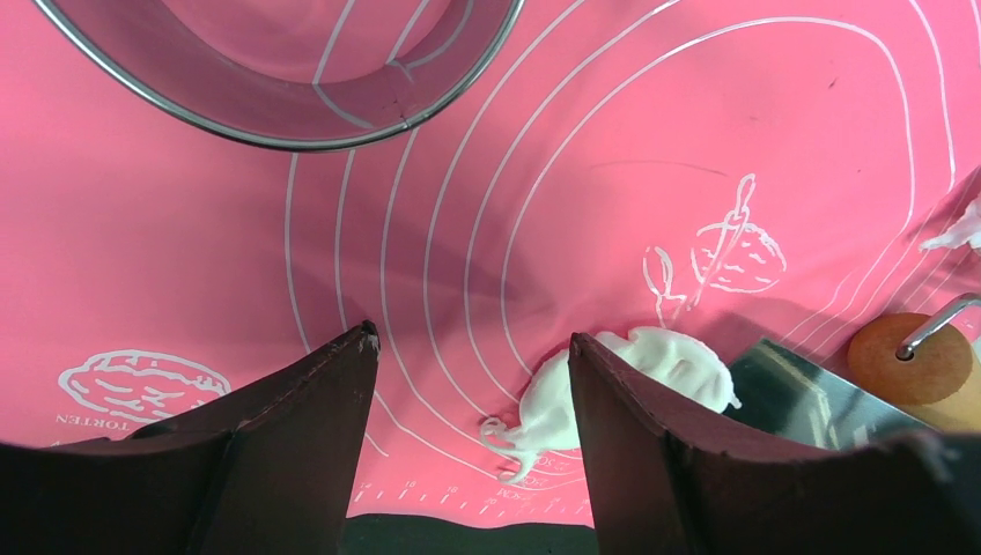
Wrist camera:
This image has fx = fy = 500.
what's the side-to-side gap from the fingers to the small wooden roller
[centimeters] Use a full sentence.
The left/right gap between the gripper fingers and the small wooden roller measures 17.4cm to the right.

